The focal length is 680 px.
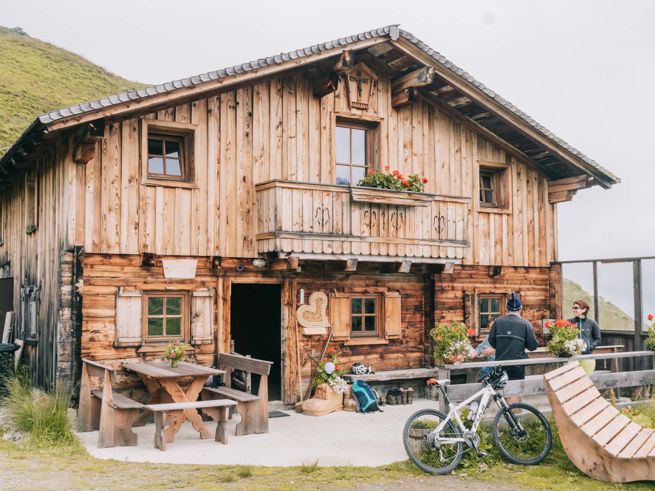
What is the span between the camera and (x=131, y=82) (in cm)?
6501

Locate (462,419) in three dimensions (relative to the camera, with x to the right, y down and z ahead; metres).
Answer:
(1.68, 2.16, 8.46)

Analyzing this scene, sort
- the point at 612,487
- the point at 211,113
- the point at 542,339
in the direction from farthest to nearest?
1. the point at 542,339
2. the point at 211,113
3. the point at 612,487

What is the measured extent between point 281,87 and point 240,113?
1.02 m

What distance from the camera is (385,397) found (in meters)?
12.9

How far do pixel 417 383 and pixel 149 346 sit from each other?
5.48m

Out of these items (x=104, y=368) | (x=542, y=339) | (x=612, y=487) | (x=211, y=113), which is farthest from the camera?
(x=542, y=339)

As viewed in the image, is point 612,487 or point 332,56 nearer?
point 612,487

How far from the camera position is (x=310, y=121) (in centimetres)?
1284

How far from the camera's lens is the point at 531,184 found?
607 inches

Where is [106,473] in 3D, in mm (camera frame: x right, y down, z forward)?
(-2468, 2540, 7578)

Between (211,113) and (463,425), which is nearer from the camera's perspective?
(463,425)

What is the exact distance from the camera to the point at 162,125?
1133 cm

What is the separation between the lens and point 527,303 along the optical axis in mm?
15146

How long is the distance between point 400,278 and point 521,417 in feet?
17.8

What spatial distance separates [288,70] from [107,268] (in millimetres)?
4791

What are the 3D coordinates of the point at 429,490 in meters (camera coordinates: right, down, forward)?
(1.08, 2.59, 7.19)

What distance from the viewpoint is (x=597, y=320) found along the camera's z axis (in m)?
14.2

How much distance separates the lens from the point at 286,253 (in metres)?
11.4

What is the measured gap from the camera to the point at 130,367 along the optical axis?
1021cm

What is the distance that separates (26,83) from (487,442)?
48388 millimetres

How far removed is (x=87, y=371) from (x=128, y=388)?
0.80m

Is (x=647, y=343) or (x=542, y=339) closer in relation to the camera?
(x=647, y=343)
